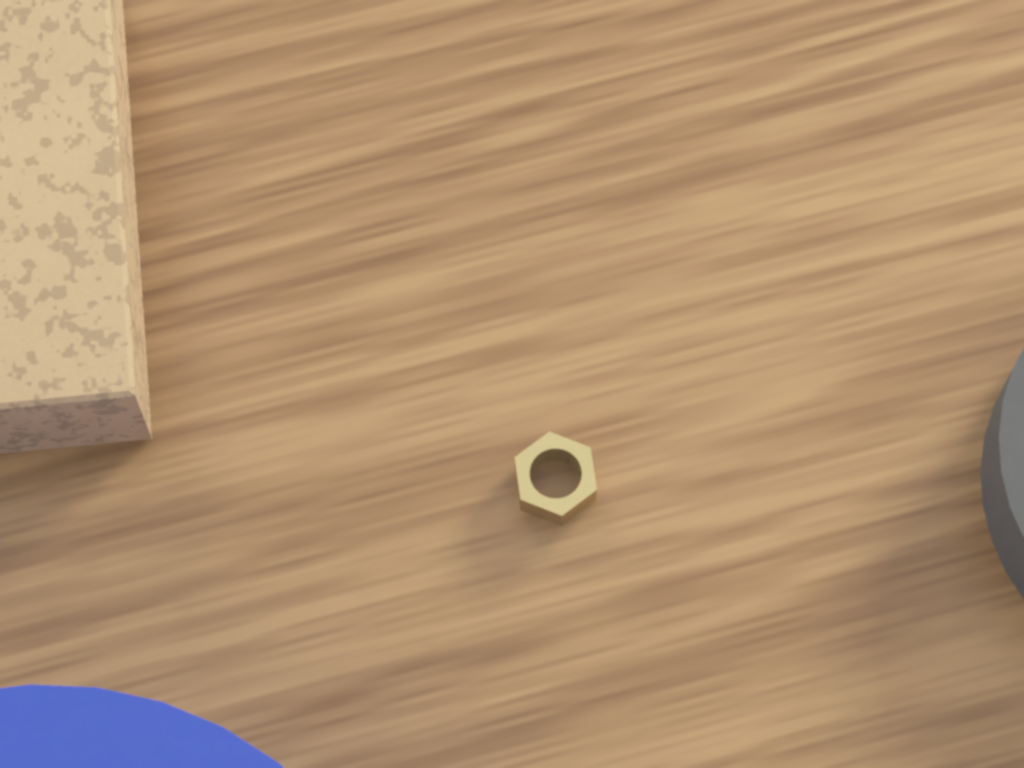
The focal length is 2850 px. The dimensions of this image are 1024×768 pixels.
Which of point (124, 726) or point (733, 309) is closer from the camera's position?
point (124, 726)

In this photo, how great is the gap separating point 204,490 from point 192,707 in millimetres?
37

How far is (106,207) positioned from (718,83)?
0.11 metres

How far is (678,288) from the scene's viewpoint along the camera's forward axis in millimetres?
493

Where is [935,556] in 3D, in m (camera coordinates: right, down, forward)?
(0.071, 0.029, 0.477)

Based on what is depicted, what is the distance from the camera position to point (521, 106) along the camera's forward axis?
0.50 meters

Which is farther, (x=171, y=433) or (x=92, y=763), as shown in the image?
(x=171, y=433)

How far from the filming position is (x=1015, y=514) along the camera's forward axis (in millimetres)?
460

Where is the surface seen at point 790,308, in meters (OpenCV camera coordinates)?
(0.048, -0.013, 0.492)

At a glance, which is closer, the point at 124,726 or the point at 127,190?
the point at 124,726

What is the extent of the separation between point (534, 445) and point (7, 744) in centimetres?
10.6

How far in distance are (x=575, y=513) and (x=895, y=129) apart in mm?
91

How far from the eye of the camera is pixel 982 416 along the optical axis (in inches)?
19.11

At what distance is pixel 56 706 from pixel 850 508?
0.14 m

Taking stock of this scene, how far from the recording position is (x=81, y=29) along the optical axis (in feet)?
1.58

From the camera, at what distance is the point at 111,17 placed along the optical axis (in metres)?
0.48

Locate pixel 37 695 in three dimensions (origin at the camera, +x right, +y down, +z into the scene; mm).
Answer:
(-70, 46, 420)

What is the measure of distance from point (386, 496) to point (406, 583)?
0.051ft

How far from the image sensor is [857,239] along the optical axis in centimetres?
49.6

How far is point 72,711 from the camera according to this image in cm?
42.0

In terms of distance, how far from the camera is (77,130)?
0.47 meters
